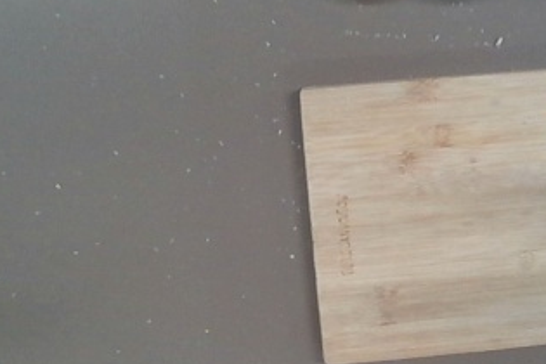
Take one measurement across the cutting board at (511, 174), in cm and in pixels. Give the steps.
Actual size ≈ 23.6 cm
Edge pixels: (504, 73), (525, 344)
Size in the image = sqrt((525 - 504)^2 + (344 - 73)^2) = 272 px
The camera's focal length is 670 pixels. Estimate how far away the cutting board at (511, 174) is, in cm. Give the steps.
Distance from the camera = focal length * actual size / size in the image = 670 * 23.6 / 272 = 58.1 cm
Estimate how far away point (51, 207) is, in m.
0.541
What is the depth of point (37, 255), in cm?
55.2
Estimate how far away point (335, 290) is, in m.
0.562
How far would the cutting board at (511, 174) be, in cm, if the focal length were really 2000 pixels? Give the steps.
Distance from the camera = focal length * actual size / size in the image = 2000 * 23.6 / 272 = 173.5 cm
